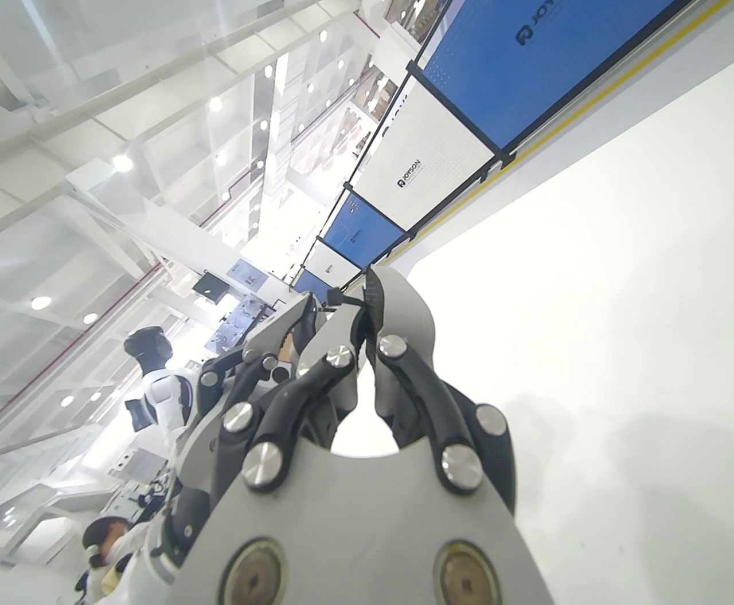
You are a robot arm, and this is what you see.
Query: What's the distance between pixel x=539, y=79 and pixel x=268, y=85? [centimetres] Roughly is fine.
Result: approx. 746 cm
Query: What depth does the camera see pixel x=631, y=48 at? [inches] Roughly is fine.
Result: approx. 58 in
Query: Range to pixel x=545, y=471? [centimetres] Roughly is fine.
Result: approx. 19 cm
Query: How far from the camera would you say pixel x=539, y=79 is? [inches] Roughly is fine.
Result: approx. 68 in
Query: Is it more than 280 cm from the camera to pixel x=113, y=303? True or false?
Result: true
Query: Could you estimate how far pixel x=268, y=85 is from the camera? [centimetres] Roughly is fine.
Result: approx. 676 cm
